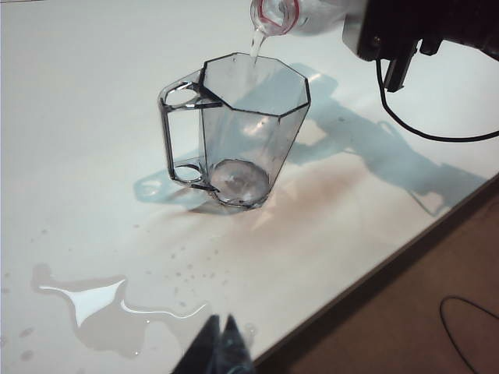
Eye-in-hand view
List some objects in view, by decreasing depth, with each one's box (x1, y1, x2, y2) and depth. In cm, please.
- clear plastic pitcher: [158, 53, 310, 207], 23.2 cm
- water puddle: [32, 264, 212, 358], 22.7 cm

